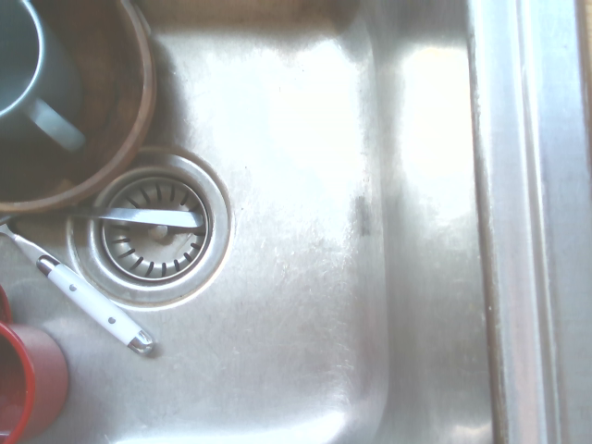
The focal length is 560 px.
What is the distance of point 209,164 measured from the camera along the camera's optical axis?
0.389m

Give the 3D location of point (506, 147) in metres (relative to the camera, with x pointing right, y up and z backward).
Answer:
(0.076, 0.025, -0.205)

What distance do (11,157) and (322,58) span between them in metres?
0.223

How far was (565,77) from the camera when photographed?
205 mm

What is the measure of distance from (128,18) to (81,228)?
0.142 metres

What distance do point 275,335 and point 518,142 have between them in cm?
22.1

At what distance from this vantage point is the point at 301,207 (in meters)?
0.385

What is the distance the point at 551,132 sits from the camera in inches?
7.99

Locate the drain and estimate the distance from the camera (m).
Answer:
[157, 231], 0.388 m

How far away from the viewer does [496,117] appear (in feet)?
0.676

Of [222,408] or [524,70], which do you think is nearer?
[524,70]

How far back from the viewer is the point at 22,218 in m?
0.382

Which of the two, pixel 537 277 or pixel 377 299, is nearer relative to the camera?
pixel 537 277

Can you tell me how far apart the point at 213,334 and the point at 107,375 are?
0.073 metres

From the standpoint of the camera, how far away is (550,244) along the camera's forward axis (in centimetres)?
19.9

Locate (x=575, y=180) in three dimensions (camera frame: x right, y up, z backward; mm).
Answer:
(99, 13, -201)

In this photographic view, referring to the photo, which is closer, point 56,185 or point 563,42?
point 563,42

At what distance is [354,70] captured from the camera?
390mm
